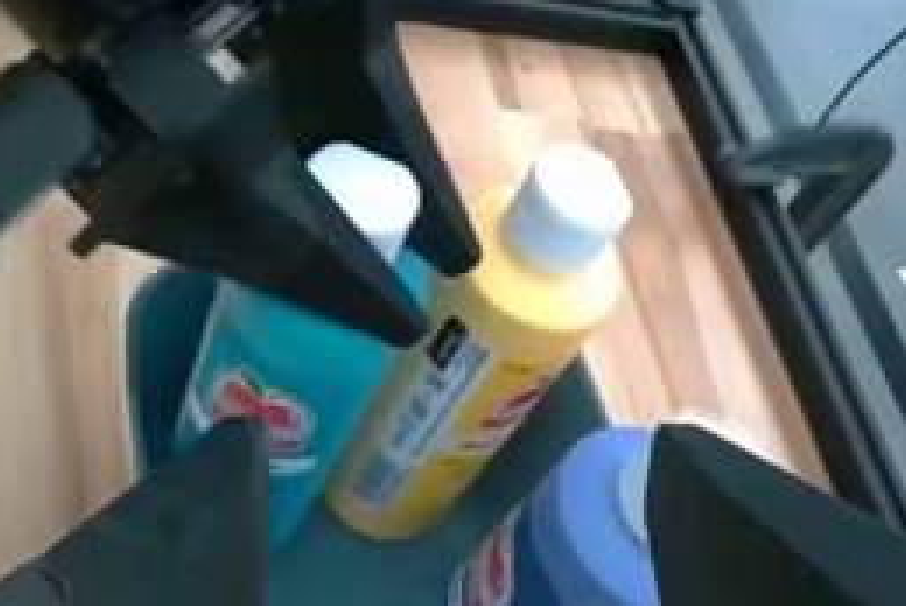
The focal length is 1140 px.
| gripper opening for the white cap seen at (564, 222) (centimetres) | 2.7 |
